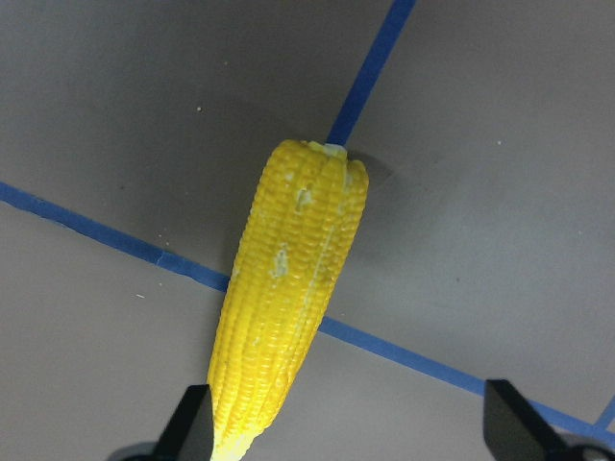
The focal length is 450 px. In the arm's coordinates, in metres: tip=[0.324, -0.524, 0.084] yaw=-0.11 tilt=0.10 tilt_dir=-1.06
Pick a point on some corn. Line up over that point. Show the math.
Corn: at (308, 204)
Spot straight below the gripper: (323, 303)
Gap right in the image ≈ -0.009 m
Gap up in the image ≈ 0.063 m
Image right, in the arm's axes = (cos(yaw), sin(yaw)) = (cos(-0.11), sin(-0.11)) = (0.994, -0.110)
Image up, in the arm's axes = (-sin(yaw), cos(yaw)) = (0.110, 0.994)
Move = gap right * image right + gap up * image up = -0.009 * (0.994, -0.110) + 0.063 * (0.110, 0.994) = (-0.002, 0.064) m
Goal = tip + move = (0.324, -0.524) + (-0.002, 0.064) = (0.322, -0.460) m
Length of the move = sqrt((-0.002)^2 + 0.064^2) = 0.064 m
Lined up before moving (within 0.02 m)? 0.064 >= 0.02, so no
